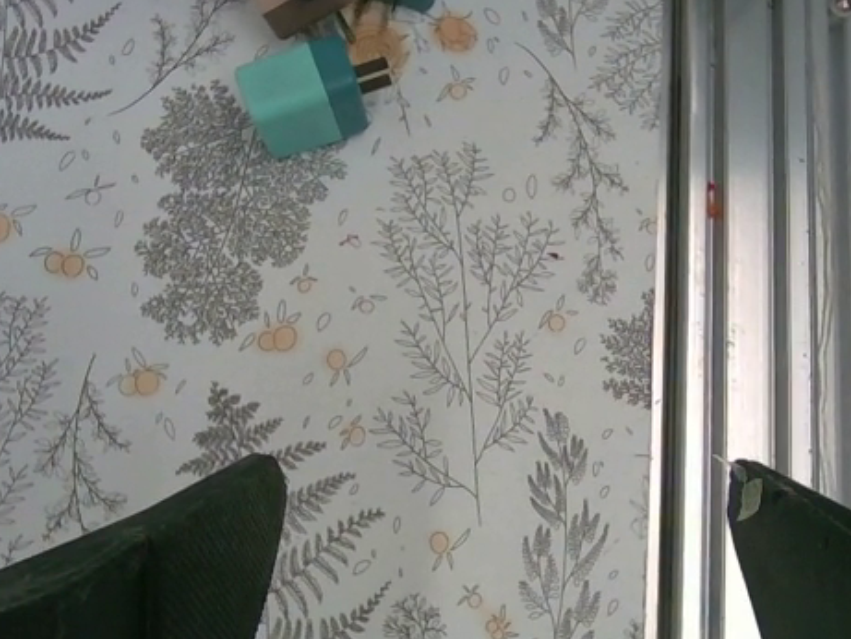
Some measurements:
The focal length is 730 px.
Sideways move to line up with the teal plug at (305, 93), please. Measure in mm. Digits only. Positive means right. -80
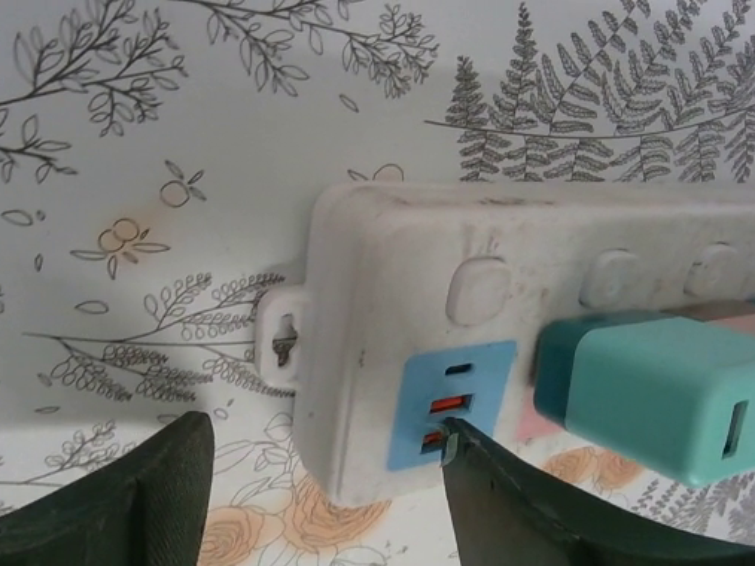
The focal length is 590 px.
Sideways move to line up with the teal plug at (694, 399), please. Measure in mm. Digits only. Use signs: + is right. 73
